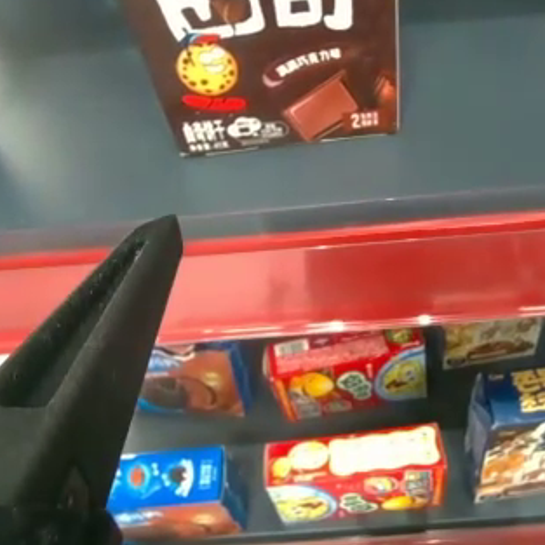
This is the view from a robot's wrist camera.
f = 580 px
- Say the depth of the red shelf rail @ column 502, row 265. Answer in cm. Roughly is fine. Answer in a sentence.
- The range from the camera to the red shelf rail @ column 502, row 265 is 22 centimeters.
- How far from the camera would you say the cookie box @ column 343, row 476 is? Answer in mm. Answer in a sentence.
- Along the camera's viewing axis, the cookie box @ column 343, row 476 is 484 millimeters out.
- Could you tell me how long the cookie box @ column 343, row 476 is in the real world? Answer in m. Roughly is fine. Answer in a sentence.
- End to end, the cookie box @ column 343, row 476 spans about 0.15 meters.
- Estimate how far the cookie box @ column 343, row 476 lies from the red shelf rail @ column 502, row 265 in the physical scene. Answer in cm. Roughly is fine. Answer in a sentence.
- A straight line from the red shelf rail @ column 502, row 265 to the cookie box @ column 343, row 476 would be 32 centimeters long.
